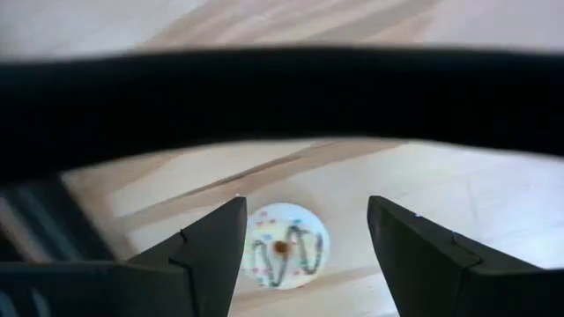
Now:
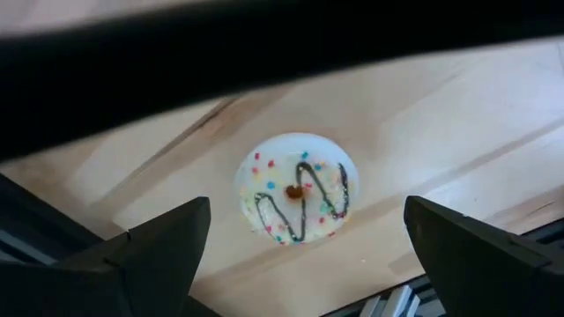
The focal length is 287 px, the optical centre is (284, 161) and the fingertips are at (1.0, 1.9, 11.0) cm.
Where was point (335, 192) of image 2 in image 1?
[311, 253]
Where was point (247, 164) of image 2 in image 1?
[254, 217]
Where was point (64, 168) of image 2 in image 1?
[110, 185]
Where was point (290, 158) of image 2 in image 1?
[286, 220]
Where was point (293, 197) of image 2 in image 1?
[279, 251]
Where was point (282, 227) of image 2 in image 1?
[266, 272]
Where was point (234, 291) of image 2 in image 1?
out of view
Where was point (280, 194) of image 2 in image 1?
[271, 245]
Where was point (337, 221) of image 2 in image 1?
[307, 276]
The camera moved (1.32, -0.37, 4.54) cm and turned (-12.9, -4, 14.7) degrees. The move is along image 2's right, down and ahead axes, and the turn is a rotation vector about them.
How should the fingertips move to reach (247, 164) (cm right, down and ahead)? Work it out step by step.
In image 1: (254, 217)
Lens distortion: small
With the camera's turn undone = (254, 217) rotated by (12.9, 4, -14.7) degrees = (281, 155)
Parallax in x = 281 - 247 = 34 px
Pixels from centre = 281 - 284 = -3 px
Depth = (focal length · move right - pixels from centre · move ahead) / parallax = (287 · 1.32 - (-3) · 4.54) / 34 = (378.84 - (-13.62)) / 34 = 392.46 / 34 = 11.5 cm
Right of the camera = (x - centre x) · depth / focal length = (247 - 284) · 11.5 / 287 = -1.5 cm
Down from the camera = (y - centre y) · depth / focal length = (164 - 161) · 11.5 / 287 = 0.1 cm
From the fingertips = (right, down, depth) - fingertips = (-1.5, 0.1, 11.5) - (1.0, 1.9, 11.0) = (-2.5, -1.8, 0.5) cm
Would the fingertips close on that exact spot? maybe
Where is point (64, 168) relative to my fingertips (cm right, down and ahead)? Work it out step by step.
In image 1: (110, 185)
Lens distortion: small
With the camera's turn undone = (110, 185) rotated by (12.9, 4, -14.7) degrees = (141, 160)
Parallax in x = 141 - 64 = 77 px
Pixels from centre = 141 - 284 = -143 px
Depth = (focal length · move right - pixels from centre · move ahead) / parallax = (287 · 1.32 - (-143) · 4.54) / 77 = (378.84 - (-649.22)) / 77 = 1028.06 / 77 = 13.4 cm
Right of the camera = (x - centre x) · depth / focal length = (64 - 284) · 13.4 / 287 = -10.3 cm
Down from the camera = (y - centre y) · depth / focal length = (168 - 161) · 13.4 / 287 = 0.3 cm
From the fingertips = (right, down, depth) - fingertips = (-10.3, 0.3, 13.4) - (1.0, 1.9, 11.0) = (-11.3, -1.6, 2.4) cm
Would the fingertips close on that exact spot? no
